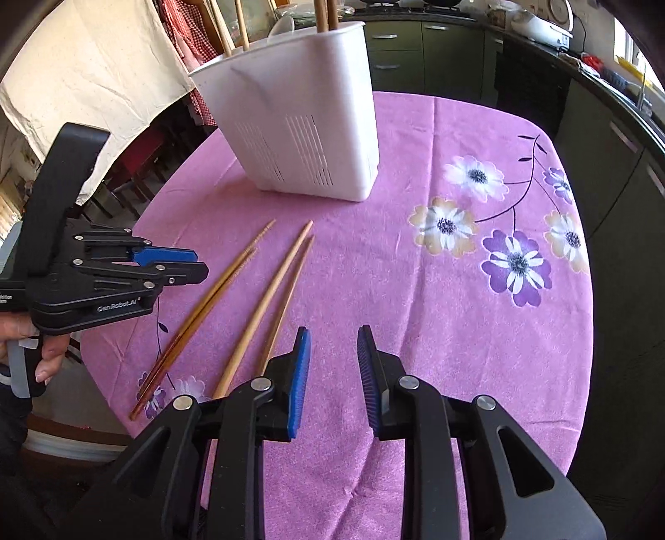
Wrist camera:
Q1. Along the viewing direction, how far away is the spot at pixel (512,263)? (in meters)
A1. The depth is 0.173 m.

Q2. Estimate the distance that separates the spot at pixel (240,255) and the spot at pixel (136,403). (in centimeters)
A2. Best guess: 19.5 cm.

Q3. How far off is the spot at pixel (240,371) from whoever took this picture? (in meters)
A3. 0.180 m, roughly.

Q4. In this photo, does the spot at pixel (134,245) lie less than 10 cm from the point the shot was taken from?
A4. Nope

